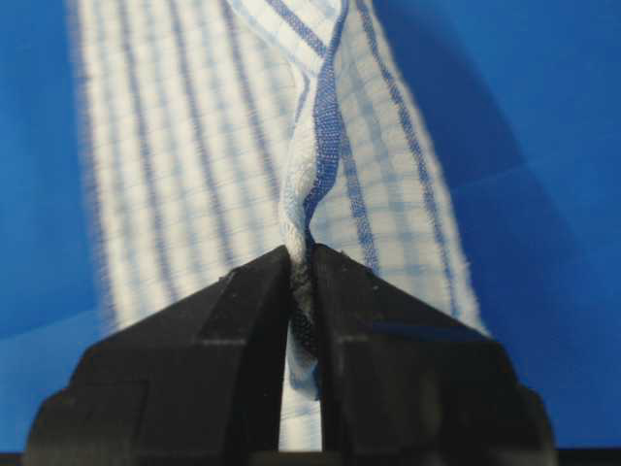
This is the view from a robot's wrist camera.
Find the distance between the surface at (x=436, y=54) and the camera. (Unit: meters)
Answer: Approximately 0.255 meters
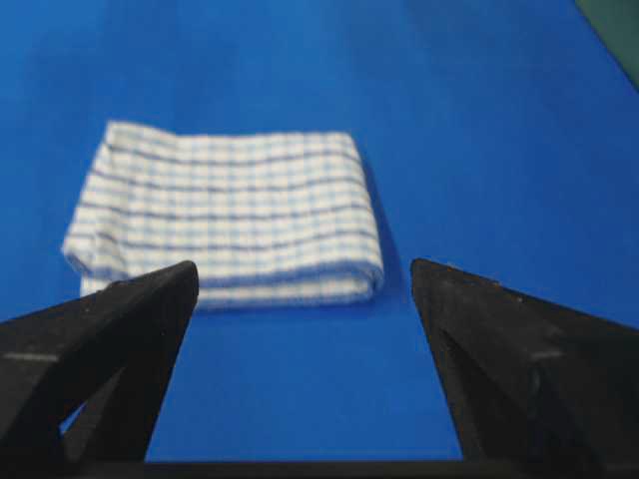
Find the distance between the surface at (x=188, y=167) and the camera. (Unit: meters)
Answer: Approximately 0.425 meters
